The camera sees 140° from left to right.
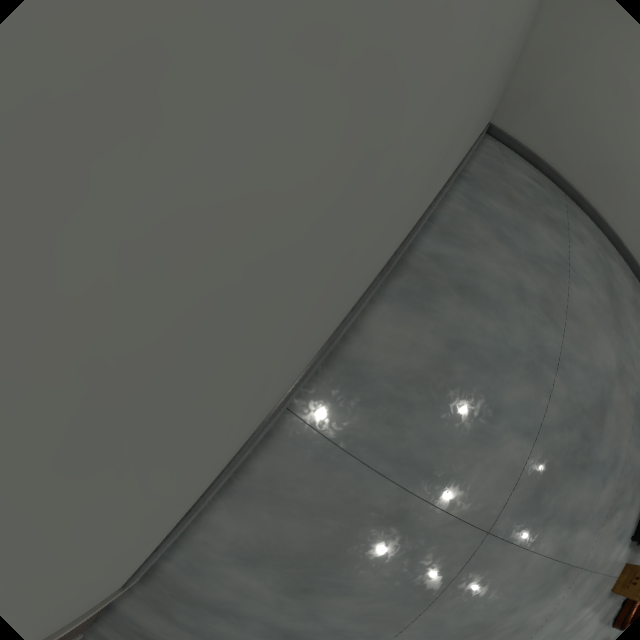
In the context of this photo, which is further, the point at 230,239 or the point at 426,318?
the point at 426,318

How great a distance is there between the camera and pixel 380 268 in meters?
0.648

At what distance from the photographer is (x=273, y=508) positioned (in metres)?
0.541

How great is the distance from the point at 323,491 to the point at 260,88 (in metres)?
0.716

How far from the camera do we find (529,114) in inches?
38.16

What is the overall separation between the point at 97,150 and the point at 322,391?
0.666 meters

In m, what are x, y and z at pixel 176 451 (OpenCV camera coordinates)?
(-0.129, 0.118, 0.191)

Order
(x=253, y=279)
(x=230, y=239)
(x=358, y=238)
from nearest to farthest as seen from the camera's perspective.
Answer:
(x=230, y=239) → (x=253, y=279) → (x=358, y=238)

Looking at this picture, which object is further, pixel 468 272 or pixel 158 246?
pixel 468 272

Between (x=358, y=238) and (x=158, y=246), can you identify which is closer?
(x=158, y=246)

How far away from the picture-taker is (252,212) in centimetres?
10.6

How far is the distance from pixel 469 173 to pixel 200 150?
4.811 feet

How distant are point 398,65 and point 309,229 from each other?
0.128m

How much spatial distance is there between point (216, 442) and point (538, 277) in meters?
1.255

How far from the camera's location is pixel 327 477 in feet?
1.900

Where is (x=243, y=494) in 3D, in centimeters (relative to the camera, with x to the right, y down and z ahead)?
(-19.6, 44.7, 55.0)

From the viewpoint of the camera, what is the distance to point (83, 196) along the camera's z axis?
4.0cm

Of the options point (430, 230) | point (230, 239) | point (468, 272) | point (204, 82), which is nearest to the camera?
point (204, 82)

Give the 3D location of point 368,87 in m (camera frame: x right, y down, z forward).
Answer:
(0.026, -0.126, 0.101)

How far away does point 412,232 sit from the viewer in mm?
741

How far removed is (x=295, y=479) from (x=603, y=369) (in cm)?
143.0

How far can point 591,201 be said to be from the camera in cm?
104.2

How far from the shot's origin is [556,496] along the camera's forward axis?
0.523 meters
